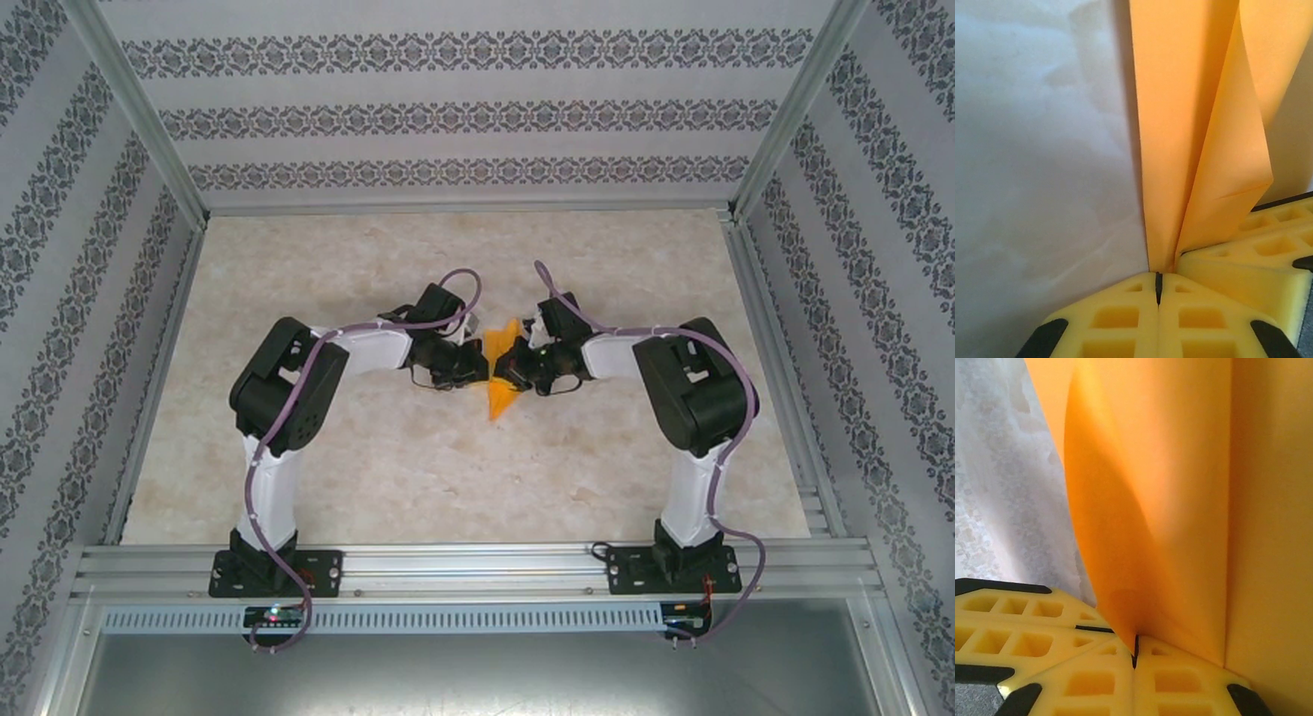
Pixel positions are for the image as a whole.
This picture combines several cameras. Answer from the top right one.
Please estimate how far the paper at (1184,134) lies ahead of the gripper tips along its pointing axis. 0.008 meters
